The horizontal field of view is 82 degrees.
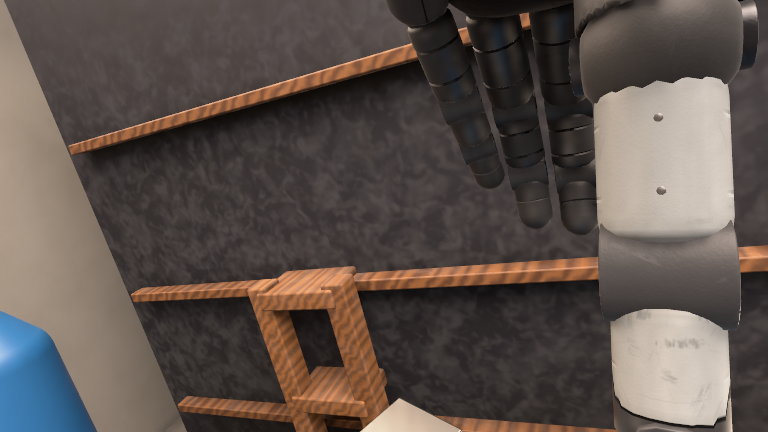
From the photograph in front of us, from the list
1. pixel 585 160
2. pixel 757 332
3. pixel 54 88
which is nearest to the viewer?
pixel 585 160

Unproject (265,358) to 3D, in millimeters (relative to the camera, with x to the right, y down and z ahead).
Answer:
(-298, 359, 1120)

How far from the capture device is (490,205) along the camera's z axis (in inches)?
30.57

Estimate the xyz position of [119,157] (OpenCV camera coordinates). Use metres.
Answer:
(-0.640, -0.142, 1.077)

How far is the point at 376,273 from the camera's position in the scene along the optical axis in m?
0.898

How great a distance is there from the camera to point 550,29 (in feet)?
0.799

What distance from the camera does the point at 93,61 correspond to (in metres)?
1.006

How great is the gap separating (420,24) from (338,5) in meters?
0.594

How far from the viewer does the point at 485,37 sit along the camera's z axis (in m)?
0.248

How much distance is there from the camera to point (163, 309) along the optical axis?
1.206 meters

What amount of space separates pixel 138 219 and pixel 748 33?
1.241 metres

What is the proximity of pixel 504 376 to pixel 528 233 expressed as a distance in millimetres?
308

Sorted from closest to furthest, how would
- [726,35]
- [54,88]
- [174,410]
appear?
[726,35], [54,88], [174,410]

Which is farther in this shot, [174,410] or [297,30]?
[174,410]

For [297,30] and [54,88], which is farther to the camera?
[54,88]

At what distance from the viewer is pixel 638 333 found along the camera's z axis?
0.115 meters

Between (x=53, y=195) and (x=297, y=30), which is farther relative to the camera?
(x=53, y=195)

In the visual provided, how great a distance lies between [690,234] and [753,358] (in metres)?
0.811

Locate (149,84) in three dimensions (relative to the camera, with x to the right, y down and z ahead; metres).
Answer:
(-0.510, -0.286, 0.968)

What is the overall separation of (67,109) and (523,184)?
1.193 m

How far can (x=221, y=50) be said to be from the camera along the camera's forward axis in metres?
0.874

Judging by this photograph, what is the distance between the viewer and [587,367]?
2.654 feet

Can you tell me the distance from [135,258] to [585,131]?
1.201m
